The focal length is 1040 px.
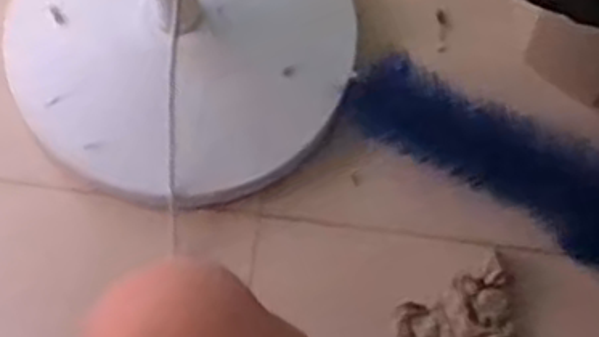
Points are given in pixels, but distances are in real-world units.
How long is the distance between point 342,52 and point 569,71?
9.64 inches

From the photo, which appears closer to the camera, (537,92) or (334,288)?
(334,288)

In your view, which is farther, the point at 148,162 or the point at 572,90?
the point at 572,90

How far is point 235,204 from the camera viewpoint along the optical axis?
3.299ft

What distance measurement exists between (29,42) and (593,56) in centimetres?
57.2

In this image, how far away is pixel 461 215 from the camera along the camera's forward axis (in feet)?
3.422

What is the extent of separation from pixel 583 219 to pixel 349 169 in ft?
0.772

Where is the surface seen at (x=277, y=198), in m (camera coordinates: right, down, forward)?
(-0.022, 0.029, 1.013)

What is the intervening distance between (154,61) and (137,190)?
0.130 m

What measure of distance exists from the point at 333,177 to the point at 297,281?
4.30 inches

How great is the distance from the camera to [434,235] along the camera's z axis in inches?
40.24

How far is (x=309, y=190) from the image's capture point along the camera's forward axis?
1017 mm

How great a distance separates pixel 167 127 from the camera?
98.9 cm

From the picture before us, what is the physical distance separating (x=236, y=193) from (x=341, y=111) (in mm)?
129

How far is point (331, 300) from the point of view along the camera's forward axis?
0.985 m

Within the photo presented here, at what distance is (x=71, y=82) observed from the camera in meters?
1.000

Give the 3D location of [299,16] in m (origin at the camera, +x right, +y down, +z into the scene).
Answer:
(0.000, -0.149, 1.028)

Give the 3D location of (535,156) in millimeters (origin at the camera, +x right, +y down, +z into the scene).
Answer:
(229, -12, 1025)

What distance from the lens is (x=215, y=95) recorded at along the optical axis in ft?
3.262

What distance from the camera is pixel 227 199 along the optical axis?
3.237 feet
